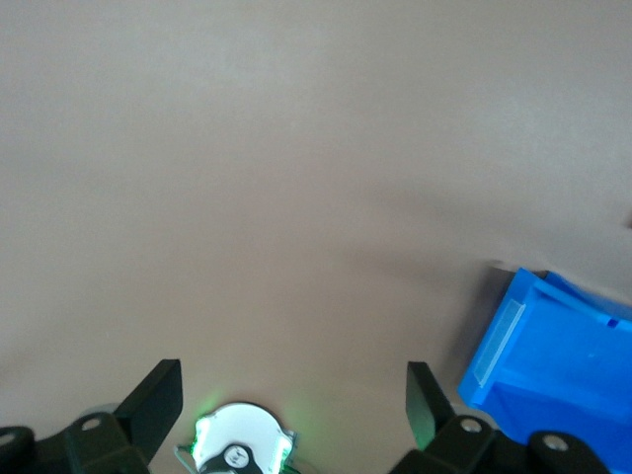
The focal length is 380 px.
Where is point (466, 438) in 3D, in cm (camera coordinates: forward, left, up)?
(10.0, -3.9, -5.2)

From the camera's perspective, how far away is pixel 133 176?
60.0 centimetres

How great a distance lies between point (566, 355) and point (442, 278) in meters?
0.24

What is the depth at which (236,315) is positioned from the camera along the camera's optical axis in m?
0.66

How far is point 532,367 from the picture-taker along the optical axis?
0.64 metres

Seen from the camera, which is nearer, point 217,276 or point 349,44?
point 349,44

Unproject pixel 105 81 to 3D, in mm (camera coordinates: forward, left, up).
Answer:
(558, 314, 235)

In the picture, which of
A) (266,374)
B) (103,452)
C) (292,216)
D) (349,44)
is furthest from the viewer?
(266,374)

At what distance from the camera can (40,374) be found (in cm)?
71.8

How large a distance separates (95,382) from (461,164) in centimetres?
75.8

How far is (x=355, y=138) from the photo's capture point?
56.5 cm

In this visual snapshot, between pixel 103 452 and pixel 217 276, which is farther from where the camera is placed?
pixel 217 276

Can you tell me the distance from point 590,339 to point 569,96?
383 millimetres

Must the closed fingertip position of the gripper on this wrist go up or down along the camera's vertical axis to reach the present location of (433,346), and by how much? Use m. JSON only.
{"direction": "down", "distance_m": 0.121}

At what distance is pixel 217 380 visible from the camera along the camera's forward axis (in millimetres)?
707

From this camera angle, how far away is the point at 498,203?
0.58 m

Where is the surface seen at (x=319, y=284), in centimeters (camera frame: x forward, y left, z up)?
(63.8, -0.1, -7.3)

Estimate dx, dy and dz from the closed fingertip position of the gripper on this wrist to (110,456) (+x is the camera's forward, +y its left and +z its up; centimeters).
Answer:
(-7.8, 3.7, 1.3)

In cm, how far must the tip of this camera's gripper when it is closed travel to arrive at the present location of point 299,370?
55.4

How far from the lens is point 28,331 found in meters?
0.69

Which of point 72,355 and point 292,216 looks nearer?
point 292,216

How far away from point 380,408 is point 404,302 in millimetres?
216

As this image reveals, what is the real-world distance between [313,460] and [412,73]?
713 mm

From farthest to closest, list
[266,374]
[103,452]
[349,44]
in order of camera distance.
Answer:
[266,374]
[349,44]
[103,452]

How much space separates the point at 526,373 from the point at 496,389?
60mm

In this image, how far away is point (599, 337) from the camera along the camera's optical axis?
0.61 metres

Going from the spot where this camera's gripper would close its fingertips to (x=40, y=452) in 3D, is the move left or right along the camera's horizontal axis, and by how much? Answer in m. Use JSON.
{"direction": "left", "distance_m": 0.063}
